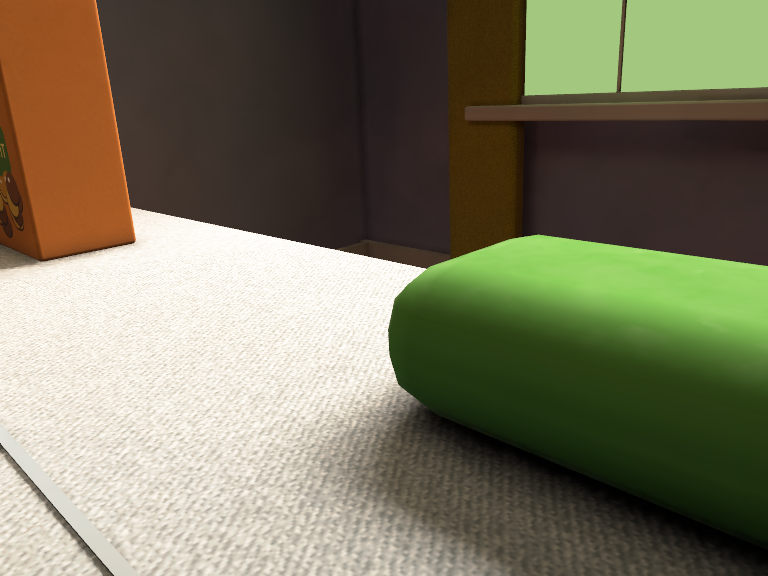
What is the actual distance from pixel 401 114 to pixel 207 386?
3.278m

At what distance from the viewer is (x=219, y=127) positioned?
126.34 inches

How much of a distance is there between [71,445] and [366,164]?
3.591 metres

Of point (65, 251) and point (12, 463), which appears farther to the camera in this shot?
point (65, 251)

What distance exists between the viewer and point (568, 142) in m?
2.975

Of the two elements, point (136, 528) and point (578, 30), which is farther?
point (578, 30)

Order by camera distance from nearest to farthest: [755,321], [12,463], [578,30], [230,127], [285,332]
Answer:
1. [755,321]
2. [12,463]
3. [285,332]
4. [578,30]
5. [230,127]

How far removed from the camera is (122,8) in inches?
108.80

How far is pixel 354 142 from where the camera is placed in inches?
153.42

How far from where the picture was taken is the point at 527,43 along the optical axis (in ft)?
9.323

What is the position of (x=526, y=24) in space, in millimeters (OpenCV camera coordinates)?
(650, -1201, 2822)

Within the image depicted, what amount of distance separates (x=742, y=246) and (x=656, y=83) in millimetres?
758

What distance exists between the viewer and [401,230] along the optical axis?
12.784ft

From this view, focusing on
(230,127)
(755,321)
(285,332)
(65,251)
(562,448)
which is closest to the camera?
(755,321)

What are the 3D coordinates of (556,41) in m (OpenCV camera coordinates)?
(0.764, -1.092, 2.744)

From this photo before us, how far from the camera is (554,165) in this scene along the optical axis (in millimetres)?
3056

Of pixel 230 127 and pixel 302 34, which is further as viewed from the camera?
pixel 302 34

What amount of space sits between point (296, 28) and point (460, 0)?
985 mm

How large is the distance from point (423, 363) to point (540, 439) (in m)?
0.100

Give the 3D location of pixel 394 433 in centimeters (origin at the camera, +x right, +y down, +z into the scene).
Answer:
(0.8, 11.7, 49.7)

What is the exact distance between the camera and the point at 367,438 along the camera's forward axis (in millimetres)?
492

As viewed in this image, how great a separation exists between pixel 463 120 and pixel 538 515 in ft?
9.500

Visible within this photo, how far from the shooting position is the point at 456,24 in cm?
299.3
